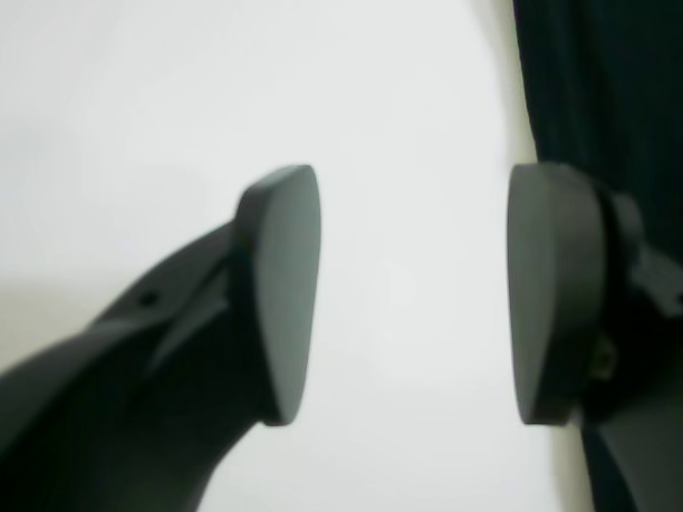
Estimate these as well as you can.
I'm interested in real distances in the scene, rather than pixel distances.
Q1. How far is the spot at pixel <676, 160> to the spot at pixel <195, 26>? Reply in plain English.
A1. Somewhere around 17.4 cm.

Q2. How far is the spot at pixel <230, 302> to the spot at pixel <0, 87>? Reply in plain English.
A2. Somewhere around 21.0 cm.

Q3. How far is the spot at pixel <106, 389> to the spot at pixel <195, 57>? Reply in plain English.
A3. Somewhere around 18.1 cm.

Q4. depth of the spot at pixel <195, 57>
Reply in plain English.
A4. That's 22.7 cm.

Q5. What's farther from the viewpoint: the spot at pixel <375, 83> or the spot at pixel <230, 302>? Reply in plain English.
A5. The spot at pixel <375, 83>, I'd say.

